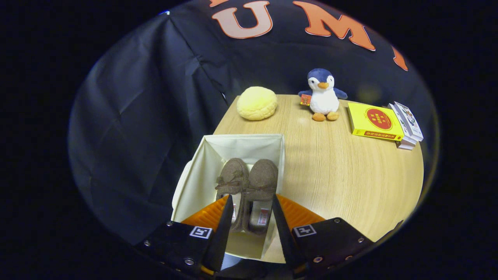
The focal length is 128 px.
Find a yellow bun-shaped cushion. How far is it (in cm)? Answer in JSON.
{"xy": [257, 103], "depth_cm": 44.6}
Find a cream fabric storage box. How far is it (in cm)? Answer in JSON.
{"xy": [202, 163], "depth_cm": 29.1}
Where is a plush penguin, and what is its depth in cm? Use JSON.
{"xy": [322, 98], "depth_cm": 39.2}
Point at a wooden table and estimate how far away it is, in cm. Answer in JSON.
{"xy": [331, 170], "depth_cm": 33.6}
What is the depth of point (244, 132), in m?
0.512
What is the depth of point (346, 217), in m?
0.226
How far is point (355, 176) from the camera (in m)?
0.296
